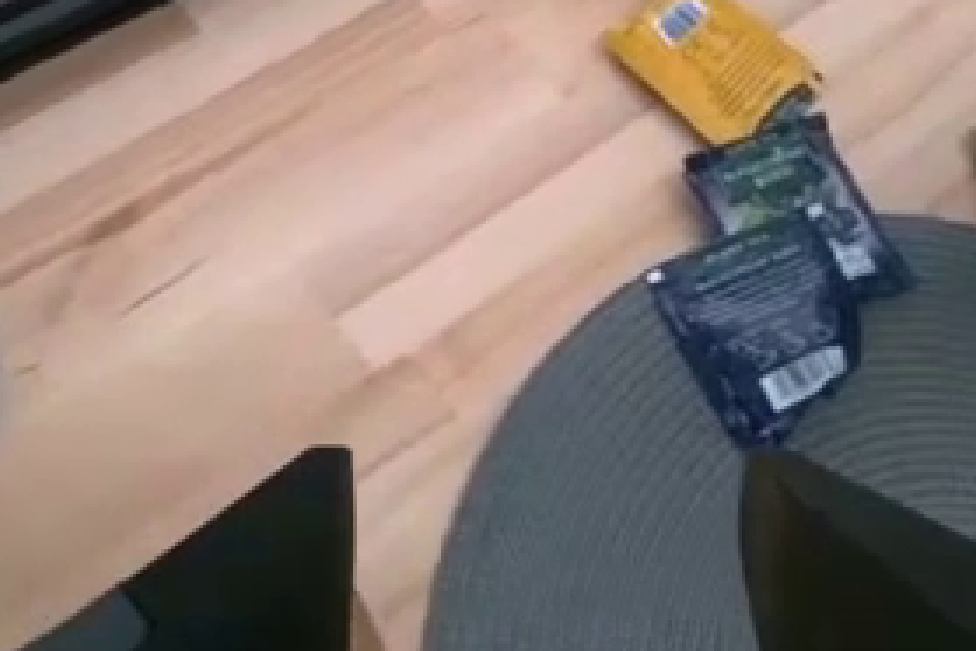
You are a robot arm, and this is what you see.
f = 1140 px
Tell me the coordinates of the dark sachet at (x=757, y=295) in the camera's frame of reference, where the axes are x right, y forward, z up, in mm.
106, 389, 4
